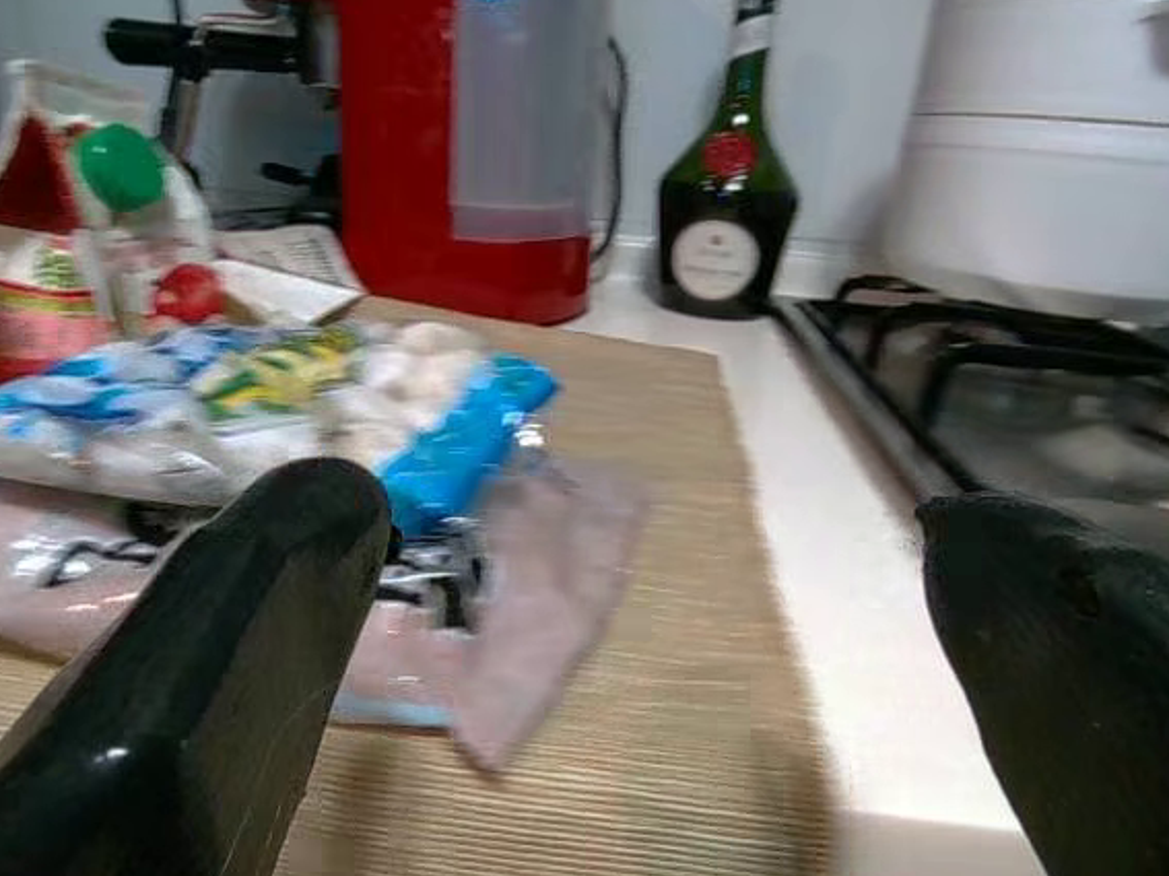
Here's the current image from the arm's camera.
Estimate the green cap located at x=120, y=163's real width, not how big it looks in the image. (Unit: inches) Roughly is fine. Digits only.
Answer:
1
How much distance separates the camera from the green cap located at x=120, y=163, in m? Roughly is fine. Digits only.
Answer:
0.28
